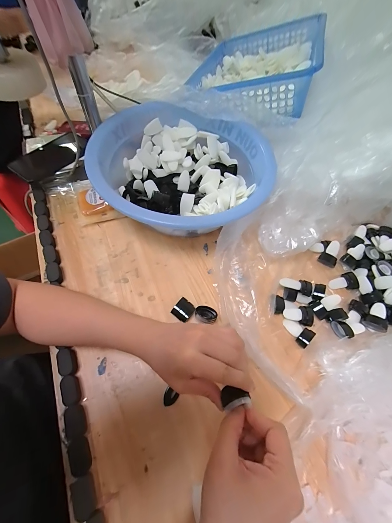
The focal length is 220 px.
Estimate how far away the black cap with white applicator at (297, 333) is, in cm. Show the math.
Edges: (282, 321), (311, 341)
Actual size: about 5.7 cm
Size in pixels = sqrt((311 - 282)^2 + (341 - 321)^2) = 35 px
Distance from the camera = focal length * actual size / size in pixels = 220 * 5.7 / 35 = 35.8 cm
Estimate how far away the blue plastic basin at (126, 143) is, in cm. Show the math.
Edges: (85, 147), (269, 195)
Actual size: about 38.4 cm
Size in pixels = sqrt((269 - 85)^2 + (195 - 147)^2) = 190 px
Distance from the camera = focal length * actual size / size in pixels = 220 * 38.4 / 190 = 44.5 cm
